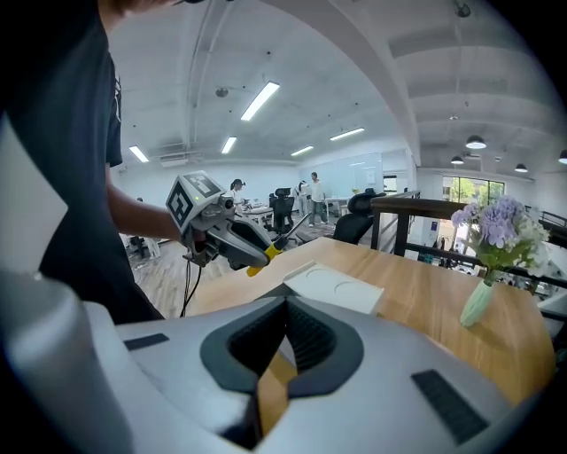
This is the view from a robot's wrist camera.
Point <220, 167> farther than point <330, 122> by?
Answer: roughly 0.83m
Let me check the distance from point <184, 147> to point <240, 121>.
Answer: roughly 2.14m
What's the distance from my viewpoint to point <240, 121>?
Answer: roughly 3.13m
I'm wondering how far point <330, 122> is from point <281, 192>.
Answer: roughly 3.54m
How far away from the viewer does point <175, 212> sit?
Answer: roughly 0.17m
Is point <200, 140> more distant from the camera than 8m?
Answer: no
